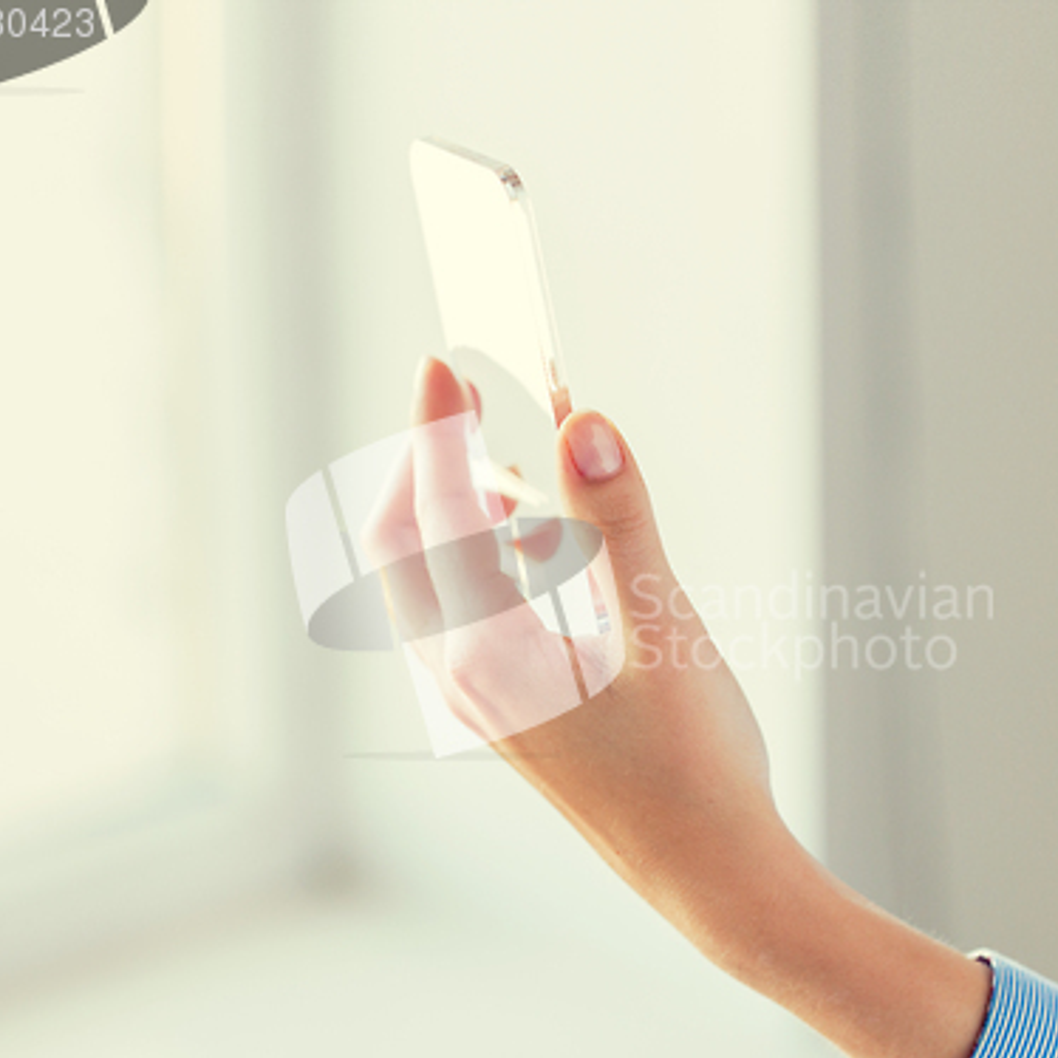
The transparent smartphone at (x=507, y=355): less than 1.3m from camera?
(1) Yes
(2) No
1
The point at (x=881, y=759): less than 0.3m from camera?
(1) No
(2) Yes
1
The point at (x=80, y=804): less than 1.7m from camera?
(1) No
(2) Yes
2
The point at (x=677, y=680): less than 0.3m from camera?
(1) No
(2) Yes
1
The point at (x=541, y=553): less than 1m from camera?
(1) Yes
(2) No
1
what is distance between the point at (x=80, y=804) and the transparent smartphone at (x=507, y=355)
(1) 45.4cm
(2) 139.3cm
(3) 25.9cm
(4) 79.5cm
3
